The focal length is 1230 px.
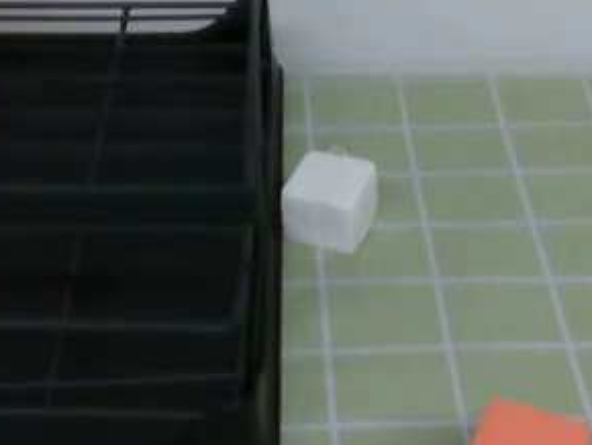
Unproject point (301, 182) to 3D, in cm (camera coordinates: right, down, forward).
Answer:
(0.2, -1.7, 54.1)

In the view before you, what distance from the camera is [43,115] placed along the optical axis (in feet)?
1.907

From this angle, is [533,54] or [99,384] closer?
[99,384]

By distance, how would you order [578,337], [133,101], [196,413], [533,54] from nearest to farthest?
[196,413] < [578,337] < [133,101] < [533,54]

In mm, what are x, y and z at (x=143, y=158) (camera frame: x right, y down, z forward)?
(-68, -29, 554)

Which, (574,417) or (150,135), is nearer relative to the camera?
(574,417)

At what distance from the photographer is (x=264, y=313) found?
0.459 m

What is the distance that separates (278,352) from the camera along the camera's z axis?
0.482 metres

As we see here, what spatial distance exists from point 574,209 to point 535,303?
70 millimetres

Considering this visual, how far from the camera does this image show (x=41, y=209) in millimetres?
350

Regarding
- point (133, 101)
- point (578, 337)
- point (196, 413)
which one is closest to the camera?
point (196, 413)

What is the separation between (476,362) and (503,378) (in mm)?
13

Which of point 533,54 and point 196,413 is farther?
point 533,54

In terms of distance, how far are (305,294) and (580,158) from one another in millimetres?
168

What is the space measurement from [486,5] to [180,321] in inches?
10.96

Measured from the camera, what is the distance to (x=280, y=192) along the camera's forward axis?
557mm

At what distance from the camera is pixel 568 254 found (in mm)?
540

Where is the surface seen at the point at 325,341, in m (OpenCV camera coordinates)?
(0.012, 0.048, 0.494)

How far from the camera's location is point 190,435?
423 mm

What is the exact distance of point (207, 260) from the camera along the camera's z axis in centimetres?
50.3

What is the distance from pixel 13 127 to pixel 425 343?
0.716 ft

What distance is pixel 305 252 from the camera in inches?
21.09

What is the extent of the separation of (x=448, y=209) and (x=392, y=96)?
9.2cm
